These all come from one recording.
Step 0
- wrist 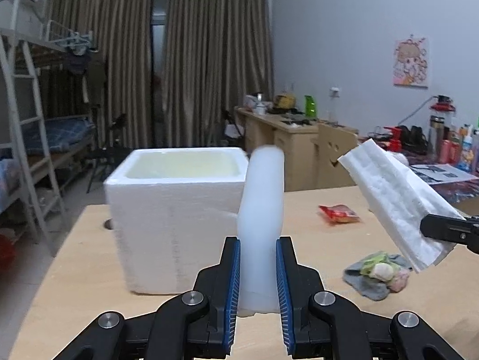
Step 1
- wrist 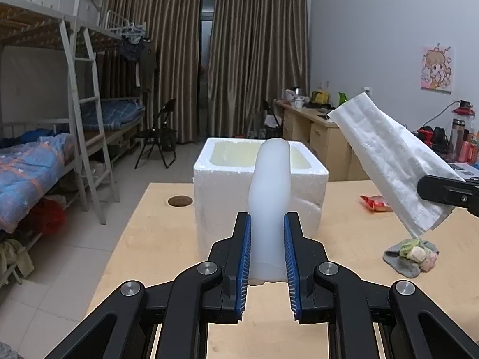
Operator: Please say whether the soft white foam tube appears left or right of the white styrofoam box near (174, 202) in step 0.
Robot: Right
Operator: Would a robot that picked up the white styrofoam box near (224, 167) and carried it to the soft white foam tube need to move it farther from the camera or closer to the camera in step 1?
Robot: Closer
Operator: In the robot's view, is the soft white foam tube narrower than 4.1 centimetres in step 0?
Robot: Yep
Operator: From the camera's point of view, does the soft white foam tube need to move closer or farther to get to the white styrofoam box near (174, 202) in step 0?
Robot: Farther
